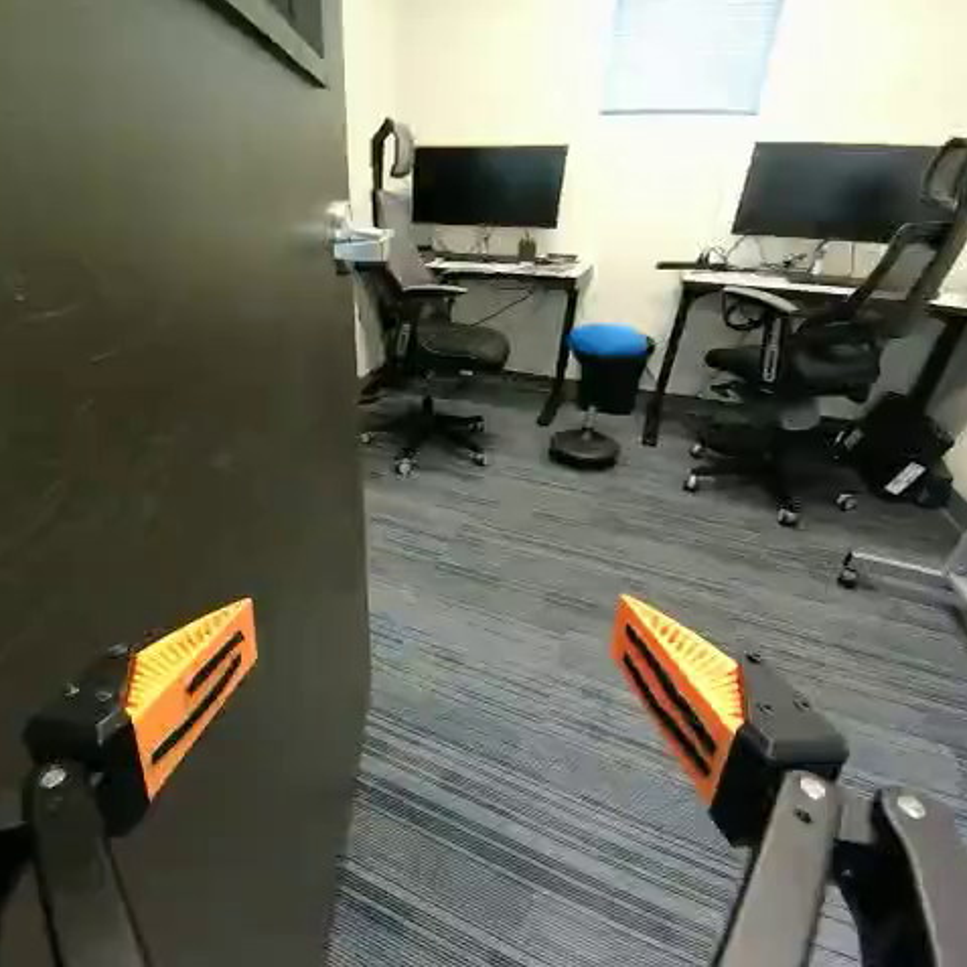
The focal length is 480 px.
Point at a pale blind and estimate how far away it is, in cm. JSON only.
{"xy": [692, 53], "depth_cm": 215.2}
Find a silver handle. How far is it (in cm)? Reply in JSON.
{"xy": [359, 242], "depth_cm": 60.2}
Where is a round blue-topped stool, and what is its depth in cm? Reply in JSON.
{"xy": [611, 345], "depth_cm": 192.2}
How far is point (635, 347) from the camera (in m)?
1.92
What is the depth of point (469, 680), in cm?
124.8
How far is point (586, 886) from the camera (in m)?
0.87
